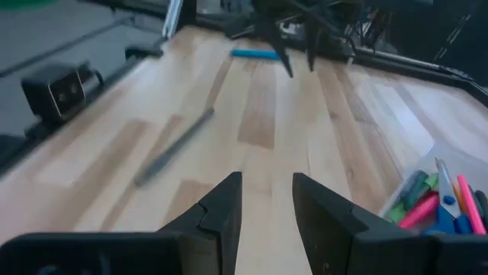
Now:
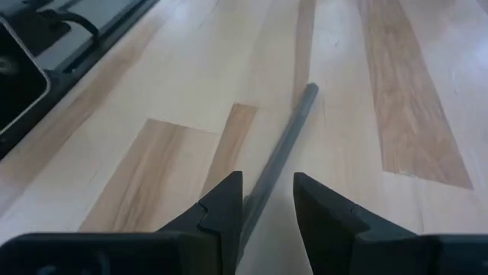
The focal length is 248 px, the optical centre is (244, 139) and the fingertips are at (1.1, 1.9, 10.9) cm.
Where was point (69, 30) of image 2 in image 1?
[91, 77]
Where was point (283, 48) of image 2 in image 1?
[202, 91]
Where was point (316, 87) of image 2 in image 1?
[213, 110]
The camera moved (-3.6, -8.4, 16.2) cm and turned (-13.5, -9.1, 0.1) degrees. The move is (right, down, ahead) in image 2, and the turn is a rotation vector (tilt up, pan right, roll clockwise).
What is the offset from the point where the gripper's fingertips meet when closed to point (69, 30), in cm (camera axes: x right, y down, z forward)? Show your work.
In image 1: (91, 77)
Lens distortion: small
With the camera's turn undone = (91, 77) rotated by (13.5, 9.1, -0.1) degrees = (130, 18)
Disparity in x = 130 - 69 = 61 px
Pixels from centre = 130 - 244 = -114 px
Depth = (focal length · move right - pixels from centre · move ahead) / disparity = (248 · (-3.6) - (-114) · 16.2) / 61 = (-892.8 - (-1846.8)) / 61 = 954 / 61 = 15.6 cm
Right of the camera ≈ -11.2 cm
Down from the camera ≈ -7.0 cm
Offset = (right, down, depth) - fingertips = (-11.2, -7.0, 15.6) - (1.1, 1.9, 10.9) = (-12.3, -8.9, 4.7) cm
Between the fingers? no
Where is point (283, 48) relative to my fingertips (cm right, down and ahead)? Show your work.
In image 1: (202, 91)
Lens distortion: small
With the camera's turn undone = (202, 91) rotated by (13.5, 9.1, -0.1) degrees = (240, 27)
Disparity in x = 240 - 283 = -43 px
Pixels from centre = 240 - 244 = -4 px
Depth = (focal length · move right - pixels from centre · move ahead) / disparity = (248 · (-3.6) - (-4) · 16.2) / (-43) = (-892.8 - (-64.8)) / (-43) = -828 / (-43) = 19.3 cm
Right of the camera = (x - centre x) · depth / focal length = (283 - 244) · 19.3 / 248 = 3.0 cm
Down from the camera = (y - centre y) · depth / focal length = (48 - 139) · 19.3 / 248 = -7.1 cm
Offset = (right, down, depth) - fingertips = (3.0, -7.1, 19.3) - (1.1, 1.9, 10.9) = (1.9, -9.0, 8.4) cm
Between the fingers? no
